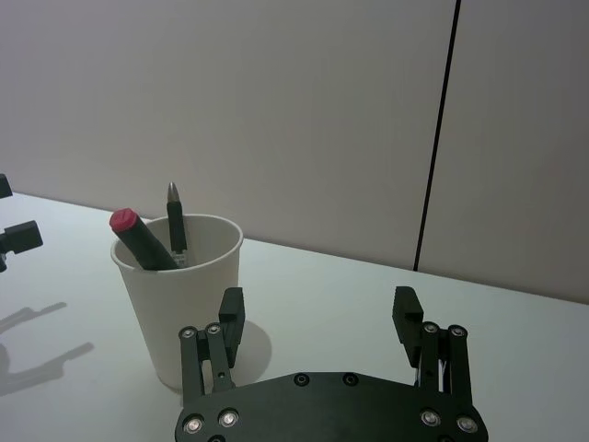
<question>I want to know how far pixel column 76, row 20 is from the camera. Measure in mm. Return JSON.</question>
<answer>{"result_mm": 472}</answer>
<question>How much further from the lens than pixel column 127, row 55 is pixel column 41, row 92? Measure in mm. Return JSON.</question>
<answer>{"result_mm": 78}</answer>
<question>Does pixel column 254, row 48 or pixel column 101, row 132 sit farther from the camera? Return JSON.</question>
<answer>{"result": "pixel column 101, row 132"}</answer>
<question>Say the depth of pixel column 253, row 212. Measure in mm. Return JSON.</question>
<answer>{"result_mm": 493}</answer>
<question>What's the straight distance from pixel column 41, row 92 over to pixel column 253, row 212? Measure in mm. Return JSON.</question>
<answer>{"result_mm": 380}</answer>
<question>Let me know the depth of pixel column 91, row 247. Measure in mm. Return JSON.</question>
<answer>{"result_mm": 477}</answer>
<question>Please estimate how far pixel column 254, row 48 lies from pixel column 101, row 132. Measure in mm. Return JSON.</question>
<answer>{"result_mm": 280}</answer>
